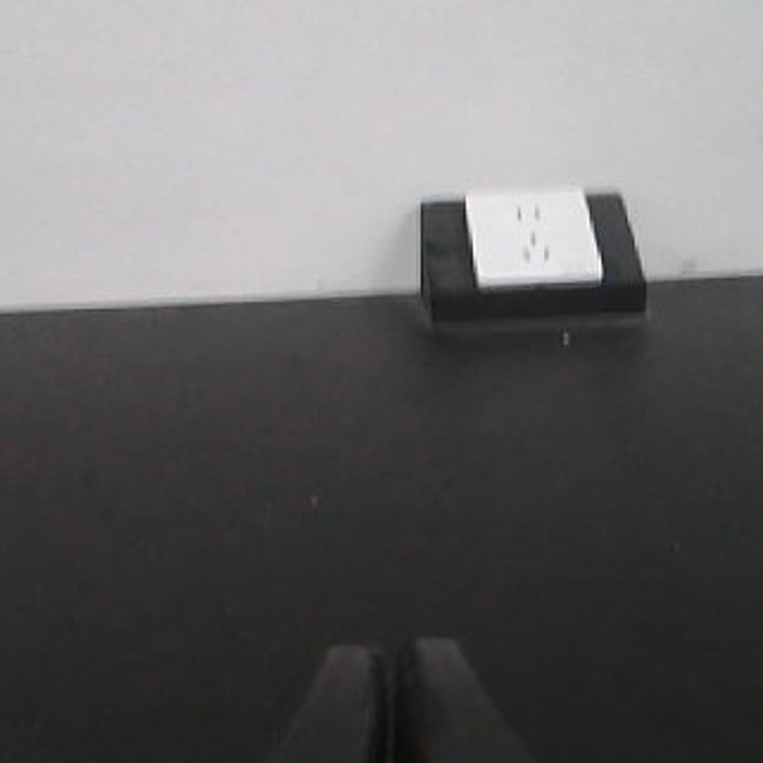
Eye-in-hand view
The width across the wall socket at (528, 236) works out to 0.09 m.
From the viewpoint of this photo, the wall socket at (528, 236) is 0.82 m away.
